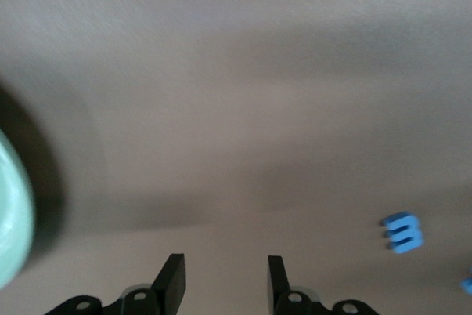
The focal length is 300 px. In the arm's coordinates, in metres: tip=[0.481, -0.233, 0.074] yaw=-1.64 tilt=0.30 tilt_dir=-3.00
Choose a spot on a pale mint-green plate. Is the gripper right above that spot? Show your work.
Pale mint-green plate: pixel (12, 205)
Going straight down, the gripper lands at: (224, 204)
Offset right in the picture ≈ -0.154 m
Offset up in the picture ≈ 0.012 m
Picture right, in the arm's axes = (cos(yaw), sin(yaw)) = (cos(-1.64), sin(-1.64)) = (-0.069, -0.998)
Picture up, in the arm's axes = (-sin(yaw), cos(yaw)) = (0.998, -0.069)
Move = offset right × picture right + offset up × picture up = -0.154 × (-0.069, -0.998) + 0.012 × (0.998, -0.069) = (0.023, 0.153) m
Target = tip + move = (0.481, -0.233) + (0.023, 0.153) = (0.504, -0.080) m
Length of the move = √(0.023² + 0.153²) = 0.155 m
Lined up (within 0.02 m)? 0.155 ≥ 0.02, so no
